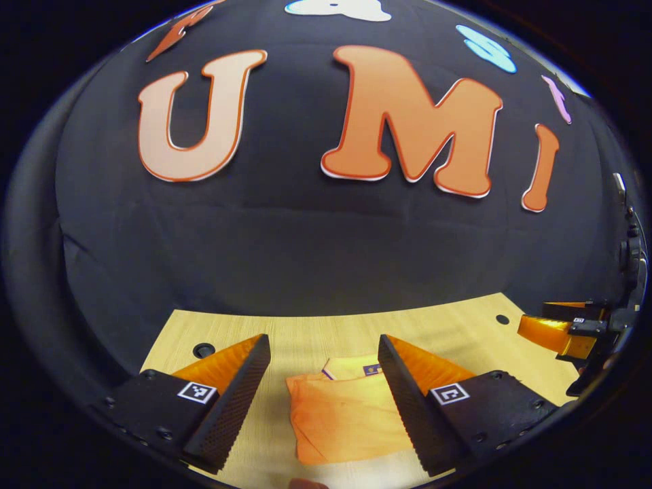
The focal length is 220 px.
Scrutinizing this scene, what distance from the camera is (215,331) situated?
471 millimetres

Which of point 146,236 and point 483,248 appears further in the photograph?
point 483,248

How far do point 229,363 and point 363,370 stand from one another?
384 millimetres

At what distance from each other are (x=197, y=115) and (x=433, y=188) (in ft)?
1.71

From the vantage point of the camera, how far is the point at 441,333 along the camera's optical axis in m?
0.48

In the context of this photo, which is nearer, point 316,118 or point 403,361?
point 403,361

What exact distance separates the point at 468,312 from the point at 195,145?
886 millimetres

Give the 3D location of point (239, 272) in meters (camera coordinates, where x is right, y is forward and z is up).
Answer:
(-0.201, 0.473, -0.072)

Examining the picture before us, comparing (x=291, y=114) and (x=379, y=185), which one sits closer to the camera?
(x=291, y=114)

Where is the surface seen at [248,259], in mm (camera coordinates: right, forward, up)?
(-171, 459, -36)

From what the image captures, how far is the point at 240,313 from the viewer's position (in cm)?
53.6

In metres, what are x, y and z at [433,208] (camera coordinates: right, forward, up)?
(0.237, 0.431, 0.090)

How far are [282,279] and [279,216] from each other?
172mm

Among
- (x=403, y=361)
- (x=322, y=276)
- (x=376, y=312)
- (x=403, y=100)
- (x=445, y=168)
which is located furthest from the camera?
(x=376, y=312)

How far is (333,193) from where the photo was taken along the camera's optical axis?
0.41 meters

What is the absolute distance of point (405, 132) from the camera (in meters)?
0.35

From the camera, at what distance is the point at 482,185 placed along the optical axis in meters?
0.40

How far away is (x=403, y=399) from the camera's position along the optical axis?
7.8cm

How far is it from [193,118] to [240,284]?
0.45 metres

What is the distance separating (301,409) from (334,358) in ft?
0.50

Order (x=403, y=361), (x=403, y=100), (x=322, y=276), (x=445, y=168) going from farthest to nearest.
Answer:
1. (x=322, y=276)
2. (x=445, y=168)
3. (x=403, y=100)
4. (x=403, y=361)

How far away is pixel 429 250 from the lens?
0.49 metres

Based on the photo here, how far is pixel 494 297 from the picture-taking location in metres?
0.61
